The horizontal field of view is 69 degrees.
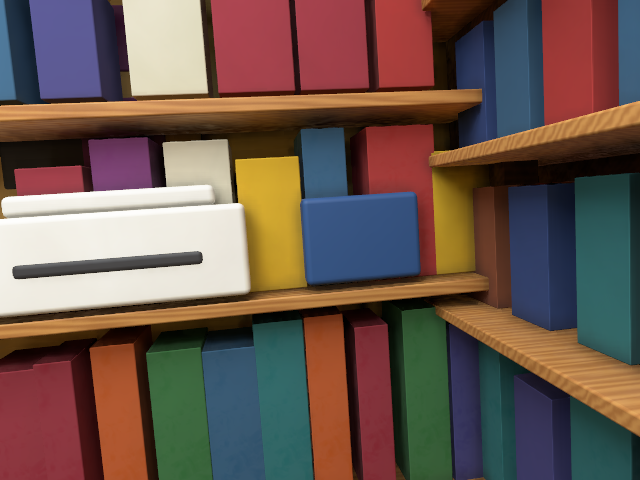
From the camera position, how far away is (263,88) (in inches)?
45.09

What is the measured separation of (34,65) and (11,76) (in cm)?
13.4

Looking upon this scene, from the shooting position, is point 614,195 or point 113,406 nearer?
point 614,195

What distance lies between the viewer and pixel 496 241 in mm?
1151

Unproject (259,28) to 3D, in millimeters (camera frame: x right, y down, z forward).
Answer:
(-148, -519, 1133)

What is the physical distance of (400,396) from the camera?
1.32 m

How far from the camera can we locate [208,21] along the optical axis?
1.34 metres

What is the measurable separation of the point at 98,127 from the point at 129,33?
23.8 centimetres

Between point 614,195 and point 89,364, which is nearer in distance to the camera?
point 614,195

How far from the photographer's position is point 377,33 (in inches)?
46.32

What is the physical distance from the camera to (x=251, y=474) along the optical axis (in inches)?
47.94

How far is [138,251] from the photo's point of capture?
1.05 m

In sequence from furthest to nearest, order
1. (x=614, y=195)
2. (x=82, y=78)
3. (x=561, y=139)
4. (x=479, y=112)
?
1. (x=479, y=112)
2. (x=82, y=78)
3. (x=614, y=195)
4. (x=561, y=139)

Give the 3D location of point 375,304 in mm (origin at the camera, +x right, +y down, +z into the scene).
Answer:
(178, 207, 1482)

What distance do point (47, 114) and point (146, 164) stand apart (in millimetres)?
226

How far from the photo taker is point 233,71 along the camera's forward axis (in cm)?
113.2

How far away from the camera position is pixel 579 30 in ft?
2.66

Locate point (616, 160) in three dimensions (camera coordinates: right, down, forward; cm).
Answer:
(81.7, -21.9, 127.2)

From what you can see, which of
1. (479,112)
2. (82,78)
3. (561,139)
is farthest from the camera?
(479,112)

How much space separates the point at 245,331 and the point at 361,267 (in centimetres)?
41.2

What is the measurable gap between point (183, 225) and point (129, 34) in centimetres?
47.2

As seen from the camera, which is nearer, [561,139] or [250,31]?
[561,139]

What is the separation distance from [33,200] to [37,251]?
0.414ft
